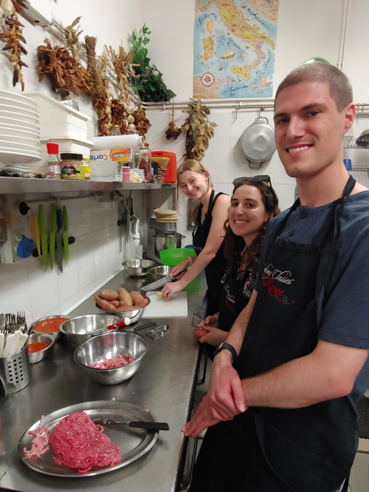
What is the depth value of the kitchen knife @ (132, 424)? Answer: 103.0cm
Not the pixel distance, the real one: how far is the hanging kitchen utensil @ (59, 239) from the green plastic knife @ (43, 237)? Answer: 15.0cm
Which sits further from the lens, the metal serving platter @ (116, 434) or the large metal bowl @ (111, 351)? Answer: the large metal bowl
